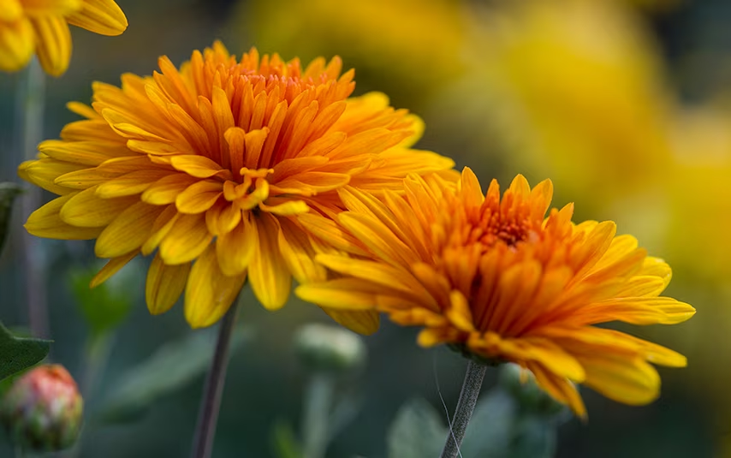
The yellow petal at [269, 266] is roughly 5 mm across.
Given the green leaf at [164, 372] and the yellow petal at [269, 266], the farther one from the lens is the green leaf.
